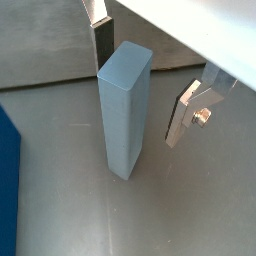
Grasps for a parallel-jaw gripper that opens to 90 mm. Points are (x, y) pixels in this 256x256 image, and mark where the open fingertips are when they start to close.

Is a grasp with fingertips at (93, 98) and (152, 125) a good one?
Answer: Yes

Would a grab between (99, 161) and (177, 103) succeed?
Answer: No

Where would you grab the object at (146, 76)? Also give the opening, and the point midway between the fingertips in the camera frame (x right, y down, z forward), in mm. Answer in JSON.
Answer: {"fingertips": [[90, 123], [159, 89]], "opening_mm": 66, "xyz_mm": [2, -15, 134]}

